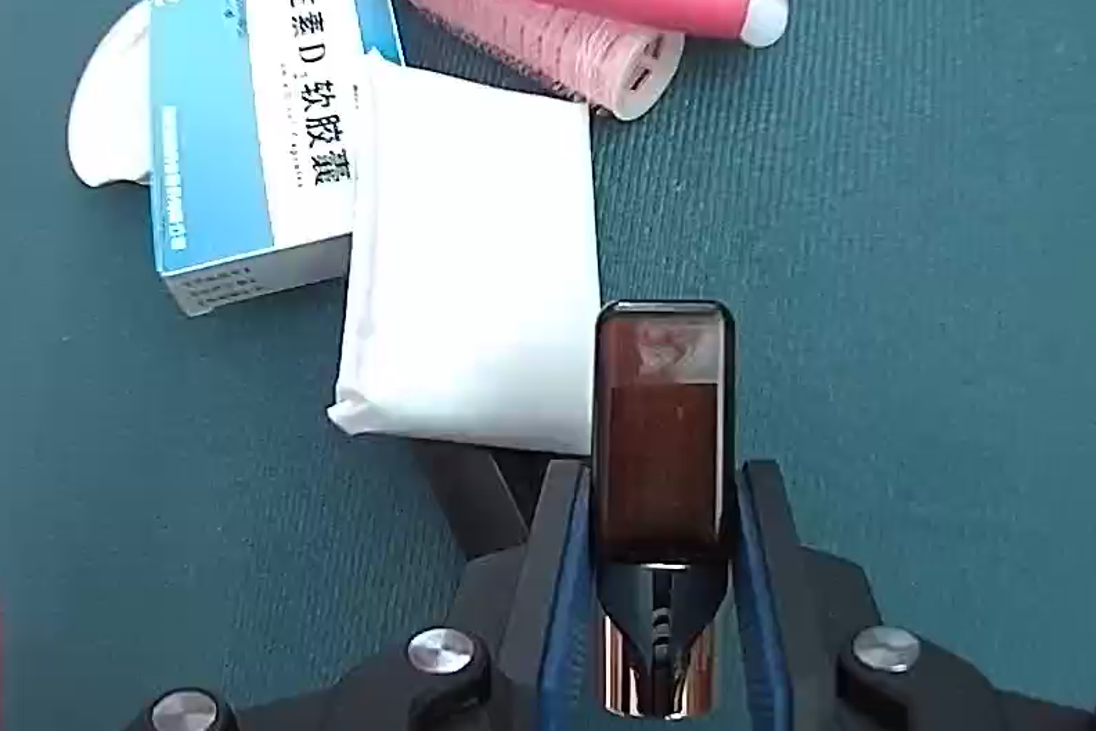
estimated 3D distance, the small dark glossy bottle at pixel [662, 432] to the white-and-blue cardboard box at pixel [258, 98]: 0.13 m
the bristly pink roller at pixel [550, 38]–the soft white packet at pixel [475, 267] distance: 0.06 m
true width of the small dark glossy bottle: 0.02 m
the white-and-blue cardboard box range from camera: 0.18 m
